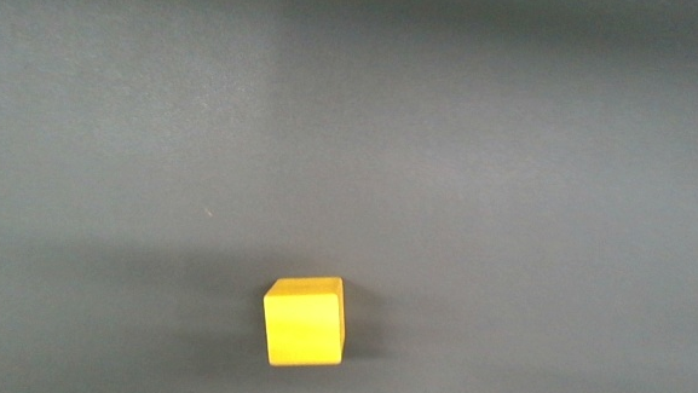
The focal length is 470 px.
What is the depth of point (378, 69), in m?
0.32
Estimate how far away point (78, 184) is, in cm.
33.9
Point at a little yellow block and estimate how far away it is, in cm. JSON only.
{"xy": [301, 307], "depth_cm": 29.2}
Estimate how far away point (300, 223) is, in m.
0.34
